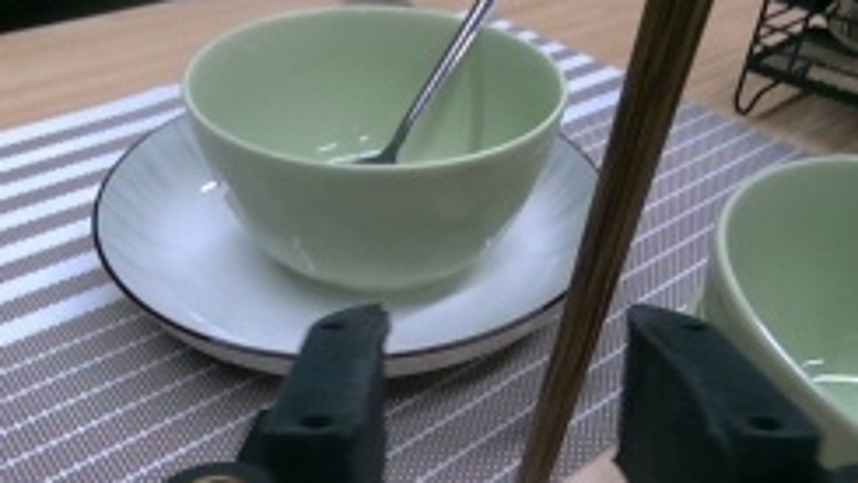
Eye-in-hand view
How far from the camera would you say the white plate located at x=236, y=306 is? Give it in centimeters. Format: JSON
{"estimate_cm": 25.7}
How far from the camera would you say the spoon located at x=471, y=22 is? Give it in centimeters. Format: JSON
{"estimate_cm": 27.9}
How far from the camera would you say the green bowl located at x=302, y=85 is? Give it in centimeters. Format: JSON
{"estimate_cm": 28.4}
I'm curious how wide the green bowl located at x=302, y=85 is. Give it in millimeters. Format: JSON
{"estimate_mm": 101}
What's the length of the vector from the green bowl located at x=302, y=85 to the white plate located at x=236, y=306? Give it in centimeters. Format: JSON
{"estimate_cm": 9.0}
